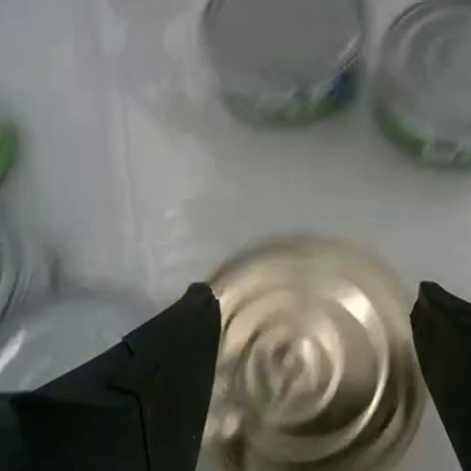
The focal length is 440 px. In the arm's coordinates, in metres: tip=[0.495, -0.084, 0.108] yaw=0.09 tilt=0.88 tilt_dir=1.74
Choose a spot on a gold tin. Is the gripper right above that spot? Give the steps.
Gold tin: pixel (311, 349)
Spot straight below the gripper: (317, 353)
Error right in the image: about -0.002 m
Error up in the image: about 0.001 m
Image right, in the arm's axes = (cos(yaw), sin(yaw)) = (cos(0.09), sin(0.09)) = (0.996, 0.090)
Image up, in the arm's axes = (-sin(yaw), cos(yaw)) = (-0.090, 0.996)
Move = error right * image right + error up * image up = -0.002 * (0.996, 0.090) + 0.001 * (-0.090, 0.996) = (-0.002, 0.001) m
Goal = tip + move = (0.495, -0.084) + (-0.002, 0.001) = (0.493, -0.083) m
Length of the move = sqrt((-0.002)^2 + 0.001^2) = 0.002 m
Lined up (within 0.02 m)? 0.002 < 0.02, so yes
